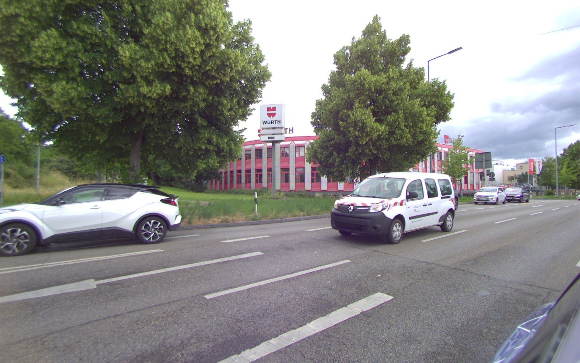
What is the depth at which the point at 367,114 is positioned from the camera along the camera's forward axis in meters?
16.0

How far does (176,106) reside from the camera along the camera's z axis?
9.19 meters

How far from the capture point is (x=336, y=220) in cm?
831

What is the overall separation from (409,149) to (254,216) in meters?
14.2

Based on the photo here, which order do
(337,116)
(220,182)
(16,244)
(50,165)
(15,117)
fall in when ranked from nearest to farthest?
(16,244) < (15,117) < (337,116) < (50,165) < (220,182)

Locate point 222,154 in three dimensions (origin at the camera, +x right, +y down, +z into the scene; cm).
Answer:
(-277, -99, 1297)

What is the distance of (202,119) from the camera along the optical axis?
11207mm

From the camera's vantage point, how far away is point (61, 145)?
11134 millimetres

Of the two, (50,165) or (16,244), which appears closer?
(16,244)

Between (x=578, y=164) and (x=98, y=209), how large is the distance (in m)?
74.6

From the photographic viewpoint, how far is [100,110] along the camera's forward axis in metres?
9.79

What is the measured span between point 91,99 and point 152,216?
5079 millimetres

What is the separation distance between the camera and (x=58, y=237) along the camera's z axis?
6.64 meters

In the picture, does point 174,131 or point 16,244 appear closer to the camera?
point 16,244

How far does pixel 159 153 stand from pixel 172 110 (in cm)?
425

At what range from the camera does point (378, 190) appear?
9.69 metres

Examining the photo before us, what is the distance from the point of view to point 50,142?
420 inches

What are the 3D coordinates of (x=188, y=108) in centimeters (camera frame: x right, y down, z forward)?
(-324, -222, 1001)

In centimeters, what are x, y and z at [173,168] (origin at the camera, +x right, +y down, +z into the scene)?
(-542, -44, 1440)

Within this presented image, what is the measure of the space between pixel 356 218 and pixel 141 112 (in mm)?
8035

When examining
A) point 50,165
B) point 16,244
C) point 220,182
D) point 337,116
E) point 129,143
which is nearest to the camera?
point 16,244

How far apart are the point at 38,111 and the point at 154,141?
3.81 meters

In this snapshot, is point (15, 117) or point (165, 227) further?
point (15, 117)
